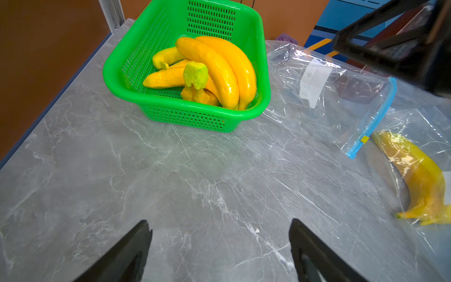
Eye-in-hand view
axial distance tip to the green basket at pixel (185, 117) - 20 cm
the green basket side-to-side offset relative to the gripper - 6 cm left
